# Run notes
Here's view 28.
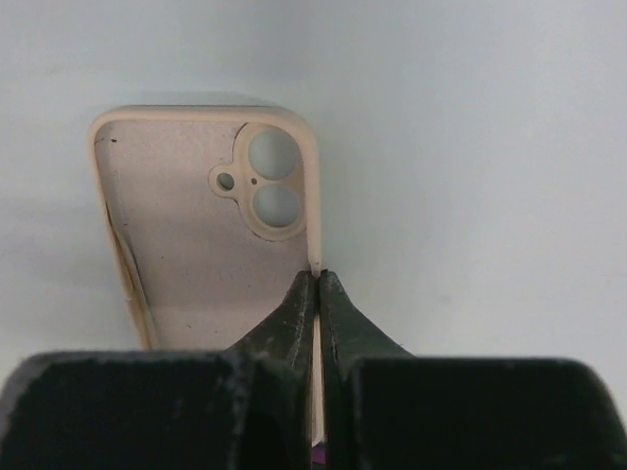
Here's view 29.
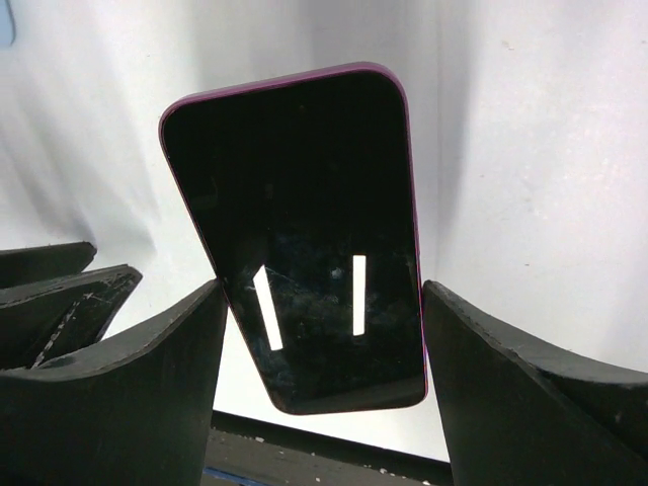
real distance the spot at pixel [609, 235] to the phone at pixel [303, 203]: 15.5 cm
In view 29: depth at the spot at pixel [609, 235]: 18.8 cm
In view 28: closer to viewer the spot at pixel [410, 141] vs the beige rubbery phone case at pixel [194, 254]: the spot at pixel [410, 141]
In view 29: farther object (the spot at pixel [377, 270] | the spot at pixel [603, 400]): the spot at pixel [377, 270]
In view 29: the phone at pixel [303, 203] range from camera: 13.1 cm
